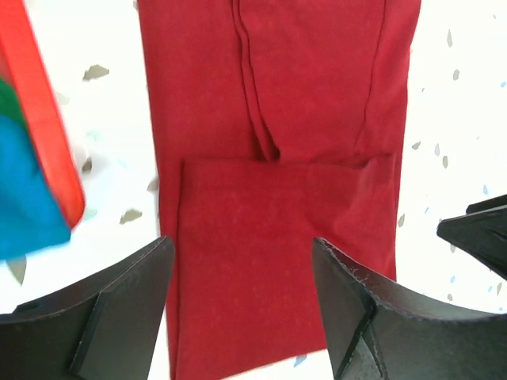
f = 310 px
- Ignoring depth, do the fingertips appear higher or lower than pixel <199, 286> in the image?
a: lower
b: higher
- b
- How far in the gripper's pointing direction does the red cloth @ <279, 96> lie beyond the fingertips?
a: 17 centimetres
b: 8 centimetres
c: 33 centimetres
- a
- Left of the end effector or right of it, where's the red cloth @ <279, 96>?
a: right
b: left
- a
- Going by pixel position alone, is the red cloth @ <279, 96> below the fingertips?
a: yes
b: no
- b
